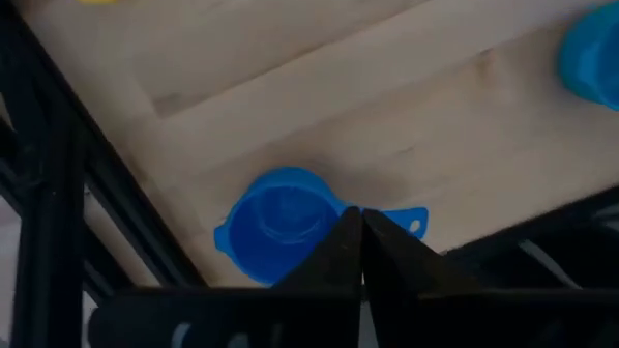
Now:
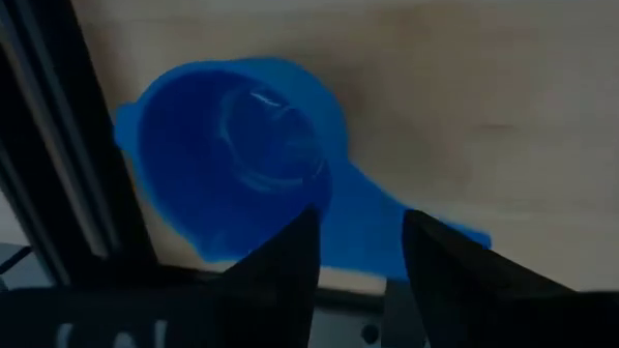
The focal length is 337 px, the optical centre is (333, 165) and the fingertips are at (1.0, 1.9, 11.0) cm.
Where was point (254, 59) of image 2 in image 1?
[266, 174]
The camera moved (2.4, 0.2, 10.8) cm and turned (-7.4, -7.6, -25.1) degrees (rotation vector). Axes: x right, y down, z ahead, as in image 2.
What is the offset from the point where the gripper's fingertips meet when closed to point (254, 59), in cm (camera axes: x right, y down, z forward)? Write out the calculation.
Match in image 1: (266, 174)
Lens distortion: small
Without the rotation = (266, 174) rotated by (7.4, 7.6, 25.1) degrees = (322, 112)
Disparity in x = 322 − 254 = 68 px
Pixels from centre = 322 − 333 = -11 px
Depth = (focal length × move right − pixels from centre × move ahead) / disparity = (337 × 2.4 − (-11) × 10.8) / 68 = (808.8 − (-118.8)) / 68 = 927.6 / 68 = 13.6 cm
Right of the camera = (x − centre x) × depth / focal length = (254 − 333) × 13.6 / 337 = -3.2 cm
Down from the camera = (y − centre y) × depth / focal length = (59 − 165) × 13.6 / 337 = -4.3 cm
From the fingertips = (right, down, depth) − fingertips = (-3.2, -4.3, 13.6) − (1.0, 1.9, 11.0) = (-4.2, -6.2, 2.6) cm
Between the fingers? no
